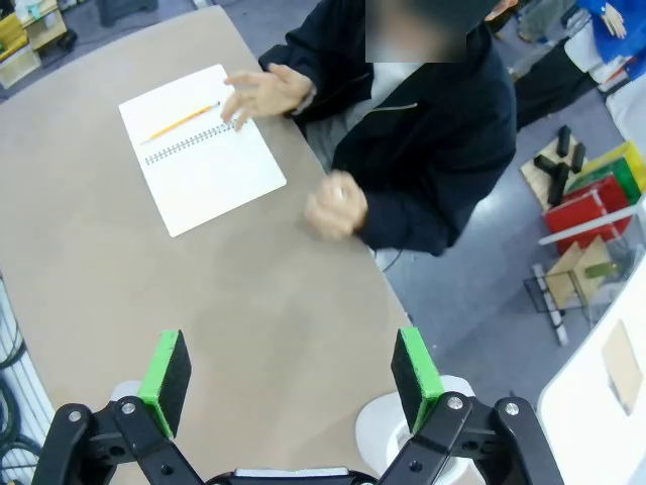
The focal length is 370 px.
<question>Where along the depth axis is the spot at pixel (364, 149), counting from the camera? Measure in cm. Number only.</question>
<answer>65.8</answer>
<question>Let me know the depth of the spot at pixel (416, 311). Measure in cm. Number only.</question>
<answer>157.3</answer>
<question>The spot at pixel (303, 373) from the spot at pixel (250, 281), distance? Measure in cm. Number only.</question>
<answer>16.4</answer>
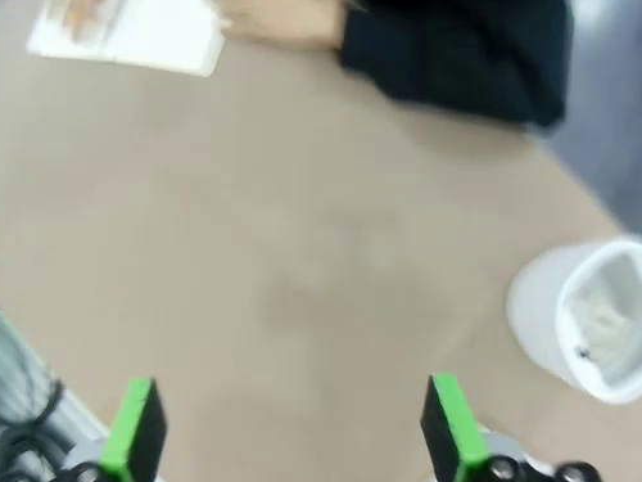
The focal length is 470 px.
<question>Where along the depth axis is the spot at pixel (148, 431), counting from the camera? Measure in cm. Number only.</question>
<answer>11.4</answer>
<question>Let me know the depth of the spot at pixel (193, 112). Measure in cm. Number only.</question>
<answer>51.3</answer>
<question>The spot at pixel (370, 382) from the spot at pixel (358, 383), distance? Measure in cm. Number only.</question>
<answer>1.3</answer>
